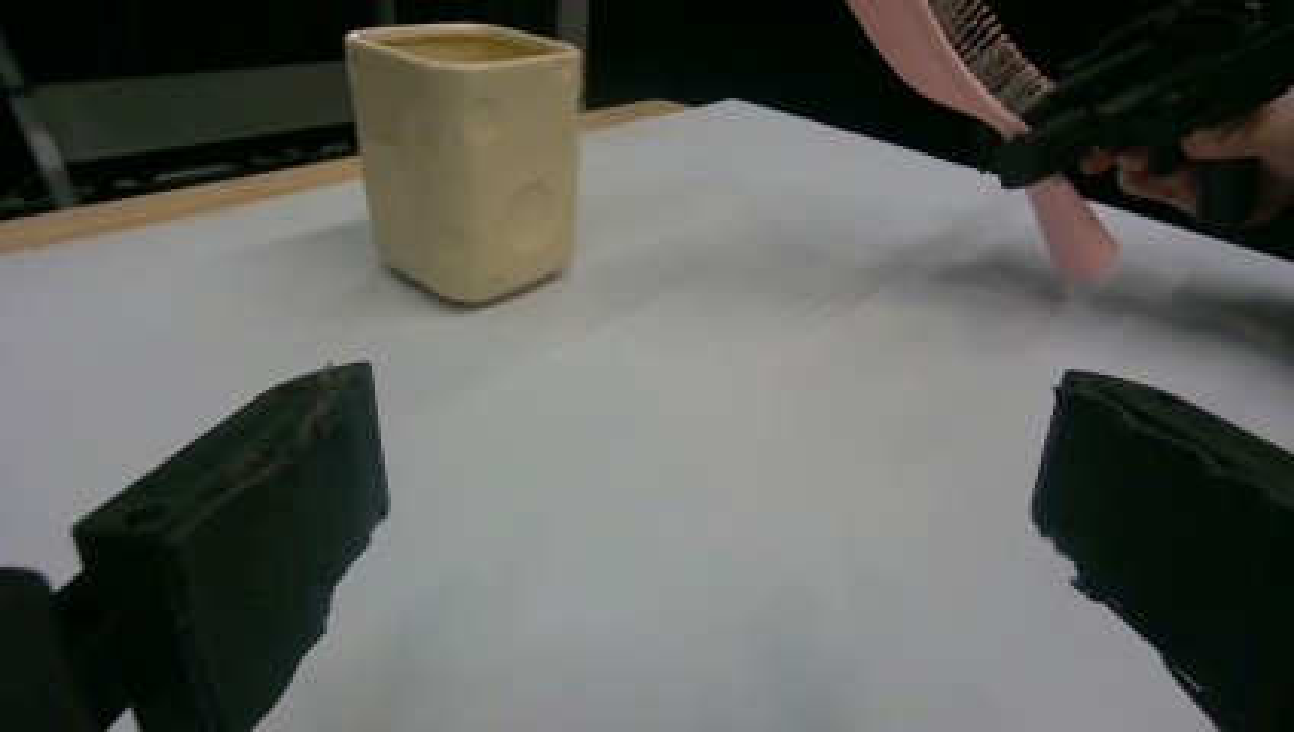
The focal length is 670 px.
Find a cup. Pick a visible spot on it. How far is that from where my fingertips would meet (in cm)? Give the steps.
Where the fingertips would meet: pixel (703, 410), depth ≈ 11.4 cm
Cup: pixel (465, 89), depth ≈ 25.6 cm
Ahead = object depth - fingertip depth = 25.6 - 11.4 = 14.2 cm
Right of the fingertips ≈ -8.0 cm
Down from the fingertips ≈ -11.5 cm
Total distance = √(ahead² + right² + down²) = √(14.2² + (-8.0)² + (-11.5)²) = 19.9 cm
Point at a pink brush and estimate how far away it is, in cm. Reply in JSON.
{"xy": [941, 38], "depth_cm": 29.1}
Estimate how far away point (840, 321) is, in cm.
34.2
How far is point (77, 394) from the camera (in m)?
0.24
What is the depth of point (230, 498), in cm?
6.0
